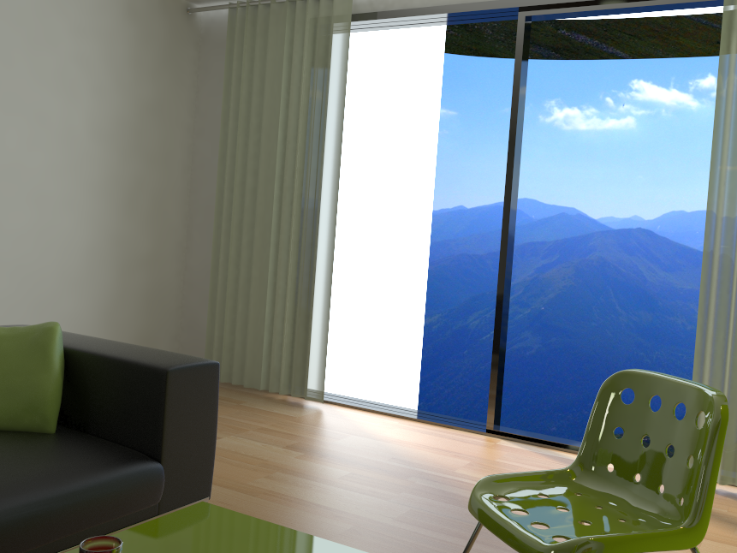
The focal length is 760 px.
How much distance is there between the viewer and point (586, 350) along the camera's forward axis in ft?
33.2

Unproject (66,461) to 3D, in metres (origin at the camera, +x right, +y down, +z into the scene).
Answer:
(-0.87, 0.53, 2.23)

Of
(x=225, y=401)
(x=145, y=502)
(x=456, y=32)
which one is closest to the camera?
(x=145, y=502)

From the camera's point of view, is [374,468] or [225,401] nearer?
[374,468]

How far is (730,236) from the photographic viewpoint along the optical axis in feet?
11.7

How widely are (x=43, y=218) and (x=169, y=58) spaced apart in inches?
57.7

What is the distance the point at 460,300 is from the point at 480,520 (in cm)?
863

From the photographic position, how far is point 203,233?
214 inches

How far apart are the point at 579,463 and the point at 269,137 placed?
339cm

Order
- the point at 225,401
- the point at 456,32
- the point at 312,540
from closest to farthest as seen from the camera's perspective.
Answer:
the point at 312,540 → the point at 225,401 → the point at 456,32

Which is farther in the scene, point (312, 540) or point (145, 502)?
point (145, 502)

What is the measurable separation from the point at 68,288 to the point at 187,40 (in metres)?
1.93

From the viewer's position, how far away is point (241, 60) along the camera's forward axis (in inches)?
202

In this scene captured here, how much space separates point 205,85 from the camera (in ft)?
17.8

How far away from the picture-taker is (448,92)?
1033 cm

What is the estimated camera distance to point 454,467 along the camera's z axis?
3.66 meters

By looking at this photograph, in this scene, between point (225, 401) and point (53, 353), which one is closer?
point (53, 353)

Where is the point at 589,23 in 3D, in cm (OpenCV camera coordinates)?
(296, -339, 1001)

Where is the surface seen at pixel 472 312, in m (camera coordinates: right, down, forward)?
(1.45, 0.50, 10.50)

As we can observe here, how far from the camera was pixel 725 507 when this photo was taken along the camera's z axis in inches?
131

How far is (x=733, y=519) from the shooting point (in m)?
3.18

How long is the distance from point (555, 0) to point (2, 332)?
10.5ft

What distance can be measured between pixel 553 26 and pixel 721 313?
7.54 metres
